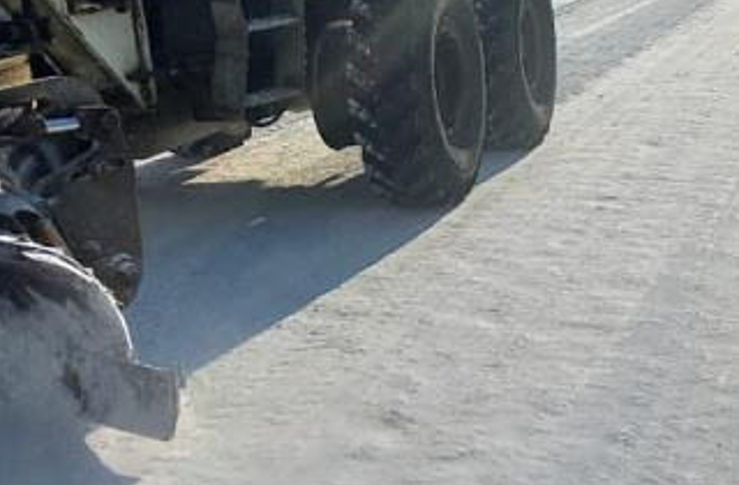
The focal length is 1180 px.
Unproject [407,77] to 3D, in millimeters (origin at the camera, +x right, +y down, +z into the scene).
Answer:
(164, -703, 5014)

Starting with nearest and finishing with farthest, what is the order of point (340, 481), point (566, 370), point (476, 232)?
point (340, 481)
point (566, 370)
point (476, 232)

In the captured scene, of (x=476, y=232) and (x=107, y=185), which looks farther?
(x=476, y=232)

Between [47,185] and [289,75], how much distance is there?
203cm

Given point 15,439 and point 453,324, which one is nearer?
point 15,439

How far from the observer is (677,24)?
1185cm

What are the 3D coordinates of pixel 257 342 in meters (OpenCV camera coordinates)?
(-0.36, 0.33, 3.86)

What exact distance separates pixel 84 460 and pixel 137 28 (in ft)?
6.33

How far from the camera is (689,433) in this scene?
3.05m

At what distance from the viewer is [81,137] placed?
138 inches

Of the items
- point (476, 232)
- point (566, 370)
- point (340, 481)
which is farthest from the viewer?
point (476, 232)

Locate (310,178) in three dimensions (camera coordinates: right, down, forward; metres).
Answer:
(-0.30, -0.33, 6.12)

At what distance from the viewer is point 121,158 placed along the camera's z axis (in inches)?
139

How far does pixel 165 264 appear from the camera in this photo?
15.5 feet

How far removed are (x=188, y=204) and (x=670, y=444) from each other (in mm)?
3243

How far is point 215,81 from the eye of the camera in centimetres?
470

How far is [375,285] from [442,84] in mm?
1634

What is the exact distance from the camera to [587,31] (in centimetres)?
1177

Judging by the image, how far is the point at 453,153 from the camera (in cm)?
534

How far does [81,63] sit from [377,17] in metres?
1.35

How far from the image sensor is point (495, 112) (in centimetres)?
646

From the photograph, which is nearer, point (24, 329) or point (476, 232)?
point (24, 329)

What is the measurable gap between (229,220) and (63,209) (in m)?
2.00
